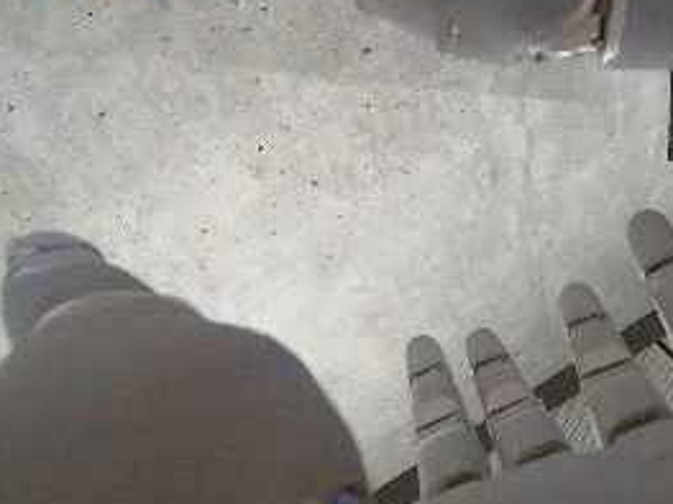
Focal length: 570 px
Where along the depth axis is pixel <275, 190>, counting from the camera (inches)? Looks like 35.5in.
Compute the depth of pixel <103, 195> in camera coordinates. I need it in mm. Maybe 833mm.
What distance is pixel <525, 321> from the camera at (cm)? I'd say 125.9cm.
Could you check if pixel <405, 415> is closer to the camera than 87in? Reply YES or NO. YES
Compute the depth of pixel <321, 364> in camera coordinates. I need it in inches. Close to 44.4in.
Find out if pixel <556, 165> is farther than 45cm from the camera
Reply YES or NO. YES
